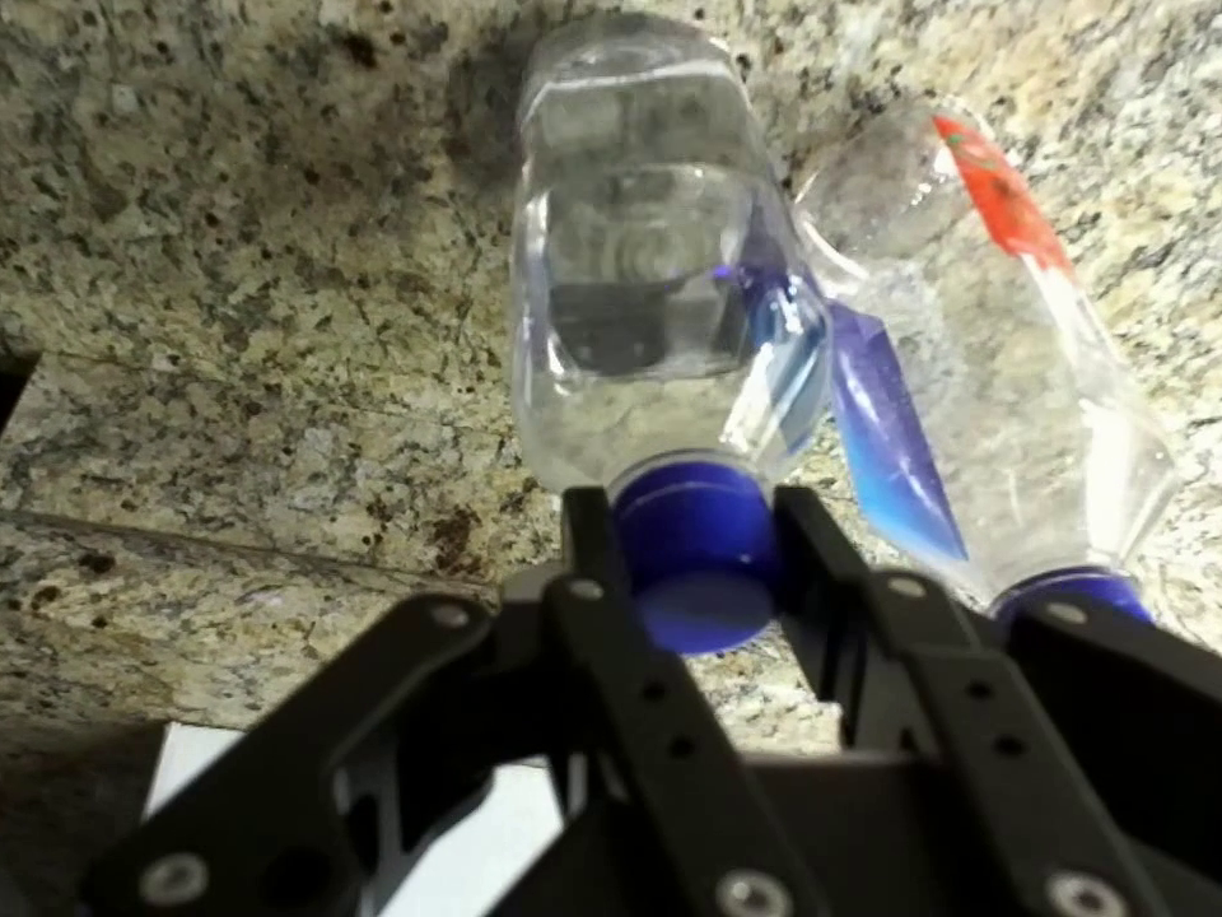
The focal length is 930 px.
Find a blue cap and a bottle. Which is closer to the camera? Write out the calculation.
Blue cap: pixel (689, 511), depth ≈ 15.8 cm
Bottle: pixel (999, 431), depth ≈ 21.8 cm
Depths: 15.8 < 21.8
Closer to the camera: blue cap
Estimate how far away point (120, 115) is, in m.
0.290
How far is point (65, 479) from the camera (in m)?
0.335
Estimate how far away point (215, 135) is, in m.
0.295
